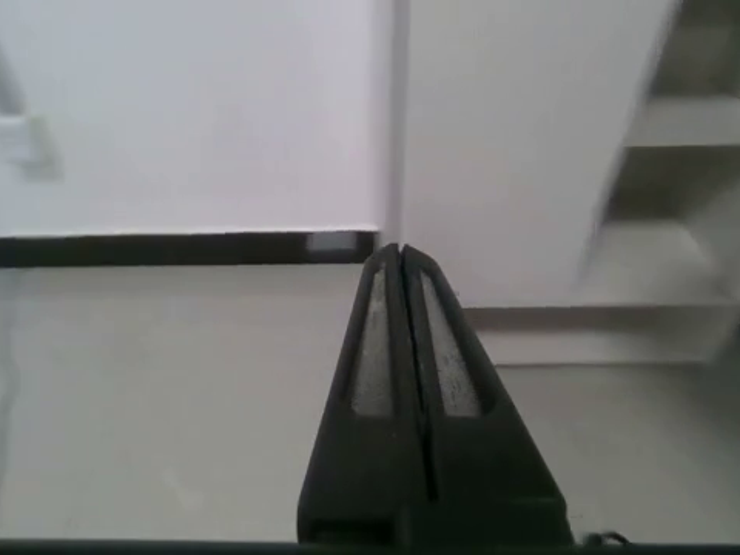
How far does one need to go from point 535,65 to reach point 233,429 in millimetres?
530

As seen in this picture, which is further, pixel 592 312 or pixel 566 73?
pixel 592 312

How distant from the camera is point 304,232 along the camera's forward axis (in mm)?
808

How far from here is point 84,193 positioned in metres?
0.756

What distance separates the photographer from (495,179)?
0.508m

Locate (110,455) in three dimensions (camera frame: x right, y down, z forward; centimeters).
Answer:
(-32.2, 22.0, 61.2)

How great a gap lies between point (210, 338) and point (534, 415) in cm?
46.3

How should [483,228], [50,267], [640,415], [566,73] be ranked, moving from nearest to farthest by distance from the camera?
[566,73], [483,228], [640,415], [50,267]

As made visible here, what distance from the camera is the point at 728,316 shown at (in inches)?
26.51

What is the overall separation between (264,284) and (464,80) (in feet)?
1.582

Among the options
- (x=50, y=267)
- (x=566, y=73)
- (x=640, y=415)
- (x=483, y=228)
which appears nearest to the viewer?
(x=566, y=73)

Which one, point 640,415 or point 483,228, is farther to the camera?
point 640,415

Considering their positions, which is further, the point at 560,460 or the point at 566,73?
the point at 560,460

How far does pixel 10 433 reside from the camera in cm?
63.0

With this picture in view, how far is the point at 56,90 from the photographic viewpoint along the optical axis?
66.1 centimetres

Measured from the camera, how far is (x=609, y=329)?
2.454ft

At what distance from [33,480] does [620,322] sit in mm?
808

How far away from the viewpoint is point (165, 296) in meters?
0.789

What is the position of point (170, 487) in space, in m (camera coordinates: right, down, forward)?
(-0.236, 0.248, 0.586)

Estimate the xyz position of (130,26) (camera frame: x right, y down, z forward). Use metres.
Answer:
(-0.298, -0.311, 0.620)

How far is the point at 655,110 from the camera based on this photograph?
1.992 ft

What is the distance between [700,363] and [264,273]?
0.667 meters

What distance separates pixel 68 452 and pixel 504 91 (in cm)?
64.6
